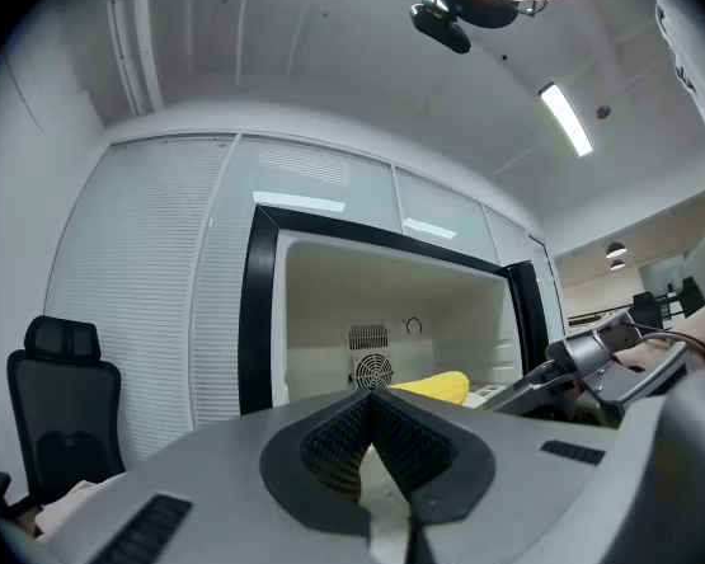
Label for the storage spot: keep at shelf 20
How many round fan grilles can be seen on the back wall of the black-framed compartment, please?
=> One fan grille
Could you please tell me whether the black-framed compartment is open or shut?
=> It is open.
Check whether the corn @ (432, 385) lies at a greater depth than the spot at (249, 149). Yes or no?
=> no
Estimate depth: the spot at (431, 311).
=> The spot at (431, 311) lies at roughly 17.1 in from the camera.
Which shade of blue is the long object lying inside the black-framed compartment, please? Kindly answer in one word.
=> Yellow
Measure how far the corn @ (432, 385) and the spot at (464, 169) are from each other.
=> The 3D distance between the corn @ (432, 385) and the spot at (464, 169) comes to 91.2 in.
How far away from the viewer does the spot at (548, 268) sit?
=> In this image, the depth of the spot at (548, 268) is roughly 81.5 in.
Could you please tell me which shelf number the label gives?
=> The label gives shelf 20.
